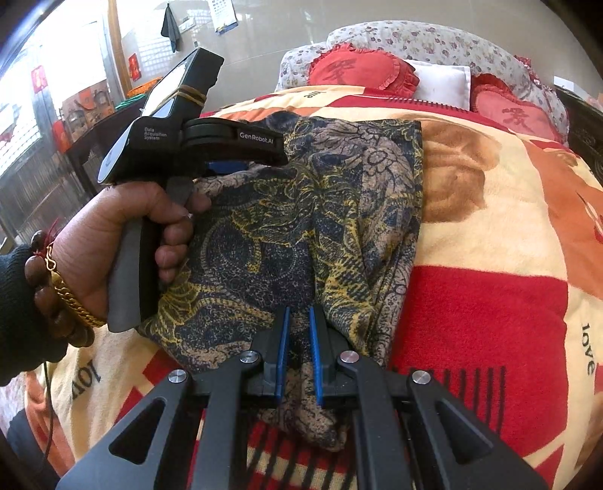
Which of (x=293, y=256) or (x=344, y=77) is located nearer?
(x=293, y=256)

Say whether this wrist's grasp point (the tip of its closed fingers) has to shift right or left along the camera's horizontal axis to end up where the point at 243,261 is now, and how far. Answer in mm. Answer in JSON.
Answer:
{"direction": "left", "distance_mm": 33}

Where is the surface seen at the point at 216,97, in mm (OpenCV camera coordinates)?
(-594, -1086, 1275)

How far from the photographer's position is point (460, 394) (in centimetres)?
7.4

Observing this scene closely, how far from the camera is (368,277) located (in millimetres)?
114

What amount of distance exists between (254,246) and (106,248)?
91 mm

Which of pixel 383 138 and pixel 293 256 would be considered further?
pixel 383 138

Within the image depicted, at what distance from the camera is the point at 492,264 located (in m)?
0.115

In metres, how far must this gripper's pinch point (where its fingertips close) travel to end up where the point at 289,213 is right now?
0.064

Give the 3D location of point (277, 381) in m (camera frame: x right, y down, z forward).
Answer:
(-0.008, 0.043, 0.069)

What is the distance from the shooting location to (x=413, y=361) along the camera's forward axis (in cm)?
9.3

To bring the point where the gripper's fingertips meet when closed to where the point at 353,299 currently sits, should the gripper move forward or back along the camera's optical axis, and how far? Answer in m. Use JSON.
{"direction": "back", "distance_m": 0.025}

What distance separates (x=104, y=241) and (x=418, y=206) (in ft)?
0.657

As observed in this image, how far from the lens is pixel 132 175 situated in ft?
0.331

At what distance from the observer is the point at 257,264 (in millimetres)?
124

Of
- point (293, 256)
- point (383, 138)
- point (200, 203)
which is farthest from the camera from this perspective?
point (383, 138)

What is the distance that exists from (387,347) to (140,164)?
0.155 m

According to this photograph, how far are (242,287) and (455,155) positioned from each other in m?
0.222

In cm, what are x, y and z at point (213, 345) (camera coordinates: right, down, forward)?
(-4.3, 4.5, 10.1)

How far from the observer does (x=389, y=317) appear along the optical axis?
0.340ft

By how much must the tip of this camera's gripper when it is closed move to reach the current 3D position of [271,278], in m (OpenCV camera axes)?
(-0.017, -0.023, -0.010)

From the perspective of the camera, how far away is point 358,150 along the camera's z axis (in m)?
0.174

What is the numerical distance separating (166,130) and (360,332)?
141 millimetres

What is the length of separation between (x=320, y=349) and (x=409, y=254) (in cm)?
7.7

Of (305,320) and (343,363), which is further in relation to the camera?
(305,320)

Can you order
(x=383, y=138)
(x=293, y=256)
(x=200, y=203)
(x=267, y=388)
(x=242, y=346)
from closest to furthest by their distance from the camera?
(x=267, y=388) → (x=242, y=346) → (x=293, y=256) → (x=200, y=203) → (x=383, y=138)

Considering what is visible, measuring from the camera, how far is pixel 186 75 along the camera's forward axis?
4.17 inches
